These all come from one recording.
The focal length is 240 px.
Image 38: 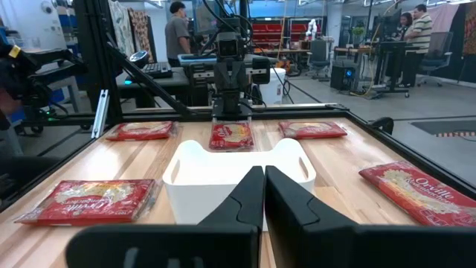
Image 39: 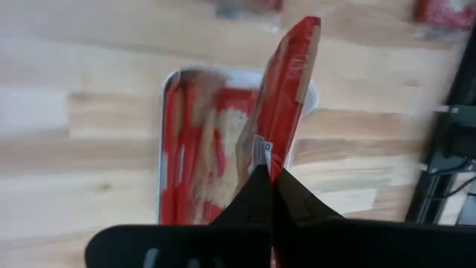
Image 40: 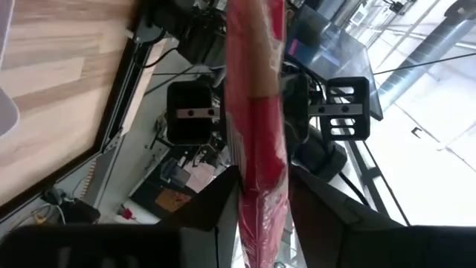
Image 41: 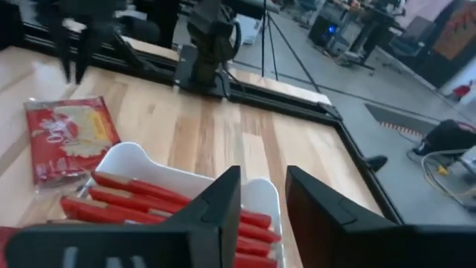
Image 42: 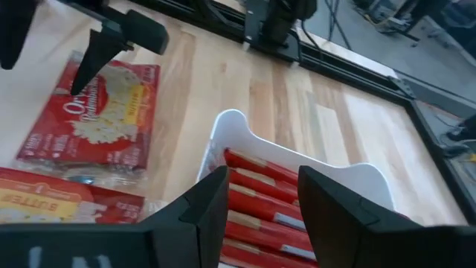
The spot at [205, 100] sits 34.3 cm from the camera.
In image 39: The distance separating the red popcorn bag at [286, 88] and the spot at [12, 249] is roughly 31.2 cm.
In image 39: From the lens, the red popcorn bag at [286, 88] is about 9.7 cm away.
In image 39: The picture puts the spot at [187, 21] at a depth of 23.4 cm.
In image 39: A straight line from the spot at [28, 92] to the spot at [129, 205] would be 14.4 cm long.
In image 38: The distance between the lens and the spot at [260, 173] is 9.5 cm.
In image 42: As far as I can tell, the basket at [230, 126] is 24.1 cm from the camera.
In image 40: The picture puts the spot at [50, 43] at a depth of 30.3 cm.
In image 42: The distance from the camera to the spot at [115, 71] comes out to 31.5 cm.
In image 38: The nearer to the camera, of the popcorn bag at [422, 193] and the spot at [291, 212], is the spot at [291, 212].
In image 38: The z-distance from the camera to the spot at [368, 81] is 484.3 cm.
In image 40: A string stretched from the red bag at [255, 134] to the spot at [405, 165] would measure 409.2 cm.
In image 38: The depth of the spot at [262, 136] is 63.2 cm.
